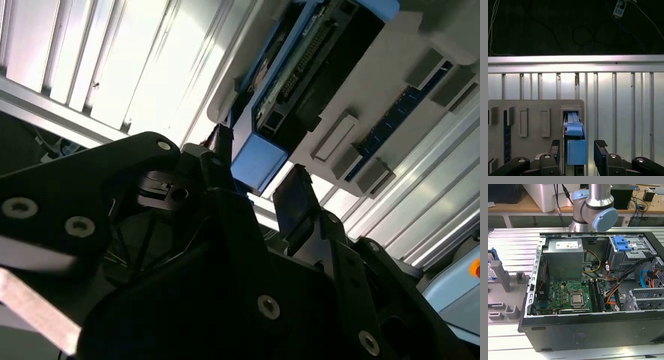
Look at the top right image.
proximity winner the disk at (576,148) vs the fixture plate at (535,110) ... The disk
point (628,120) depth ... 318 mm
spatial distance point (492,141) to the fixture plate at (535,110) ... 115 mm
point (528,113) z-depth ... 300 mm
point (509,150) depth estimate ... 293 mm
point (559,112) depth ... 301 mm
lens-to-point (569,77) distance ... 315 mm
